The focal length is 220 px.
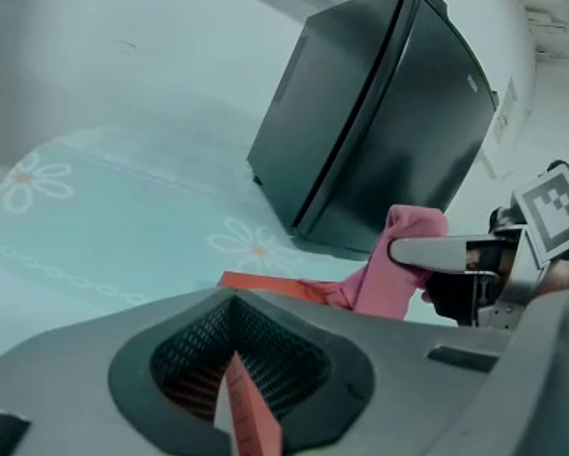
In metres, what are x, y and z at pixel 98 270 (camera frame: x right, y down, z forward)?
(-0.180, 0.053, 0.177)

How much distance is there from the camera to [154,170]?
37.3 centimetres

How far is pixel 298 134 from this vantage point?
1.398 ft

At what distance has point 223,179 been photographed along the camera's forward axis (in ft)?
1.612

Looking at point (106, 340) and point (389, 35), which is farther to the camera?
point (389, 35)

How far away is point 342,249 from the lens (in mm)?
487

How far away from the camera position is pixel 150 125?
2.188 ft

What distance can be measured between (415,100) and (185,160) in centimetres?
48.7

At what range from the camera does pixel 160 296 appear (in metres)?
0.201

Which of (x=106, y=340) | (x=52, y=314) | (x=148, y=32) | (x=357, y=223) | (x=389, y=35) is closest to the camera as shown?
(x=106, y=340)

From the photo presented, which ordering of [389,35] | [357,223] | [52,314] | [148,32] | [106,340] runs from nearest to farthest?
[106,340]
[52,314]
[389,35]
[357,223]
[148,32]

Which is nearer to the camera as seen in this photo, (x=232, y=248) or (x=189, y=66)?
(x=232, y=248)

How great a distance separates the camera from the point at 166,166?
40.9cm

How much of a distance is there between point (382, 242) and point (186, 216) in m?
0.268

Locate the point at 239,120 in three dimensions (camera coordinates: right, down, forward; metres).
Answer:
(-0.169, -0.424, 0.796)

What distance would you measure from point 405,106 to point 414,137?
6.1 centimetres

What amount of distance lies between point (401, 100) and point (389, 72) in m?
0.046

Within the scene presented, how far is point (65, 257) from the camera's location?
0.159m

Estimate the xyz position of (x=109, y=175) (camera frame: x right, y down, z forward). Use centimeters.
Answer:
(-28.8, -7.6, 28.7)

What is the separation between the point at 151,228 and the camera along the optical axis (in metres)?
0.262

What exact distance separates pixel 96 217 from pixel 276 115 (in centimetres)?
47.3

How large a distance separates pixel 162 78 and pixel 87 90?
29.5 centimetres

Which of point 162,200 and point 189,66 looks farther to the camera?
point 189,66
